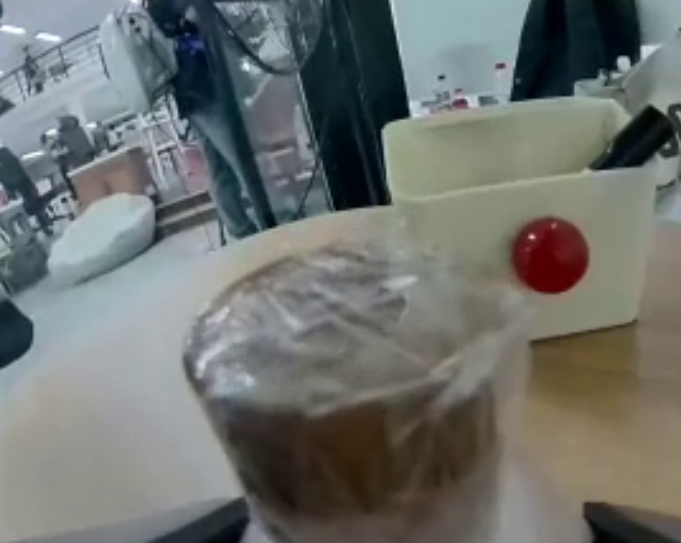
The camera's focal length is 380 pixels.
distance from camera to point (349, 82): 0.81 metres
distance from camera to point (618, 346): 0.15 metres
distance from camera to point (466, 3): 1.46 metres
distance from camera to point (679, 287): 0.17 metres
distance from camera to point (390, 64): 1.50 metres
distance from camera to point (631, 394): 0.12 metres
